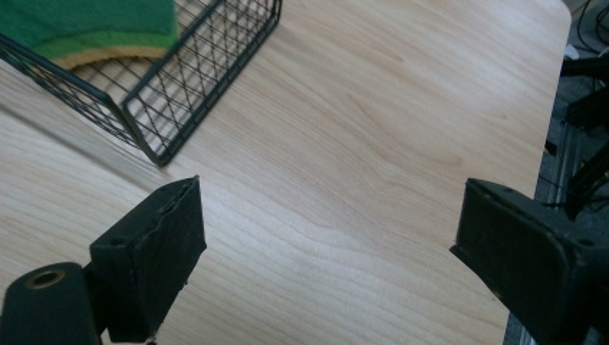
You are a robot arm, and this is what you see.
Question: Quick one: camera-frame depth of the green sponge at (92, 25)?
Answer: 188 mm.

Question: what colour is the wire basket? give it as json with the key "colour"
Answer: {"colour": "black"}

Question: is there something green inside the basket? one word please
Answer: yes

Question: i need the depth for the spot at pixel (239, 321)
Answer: 172 mm.

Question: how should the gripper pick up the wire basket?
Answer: grip the top rim of one side firmly and lift slowly, keeping it level so nothing slides out.

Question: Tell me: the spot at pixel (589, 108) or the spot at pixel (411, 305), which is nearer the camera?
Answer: The spot at pixel (411, 305).

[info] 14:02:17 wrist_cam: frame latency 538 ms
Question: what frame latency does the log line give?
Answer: 538 ms

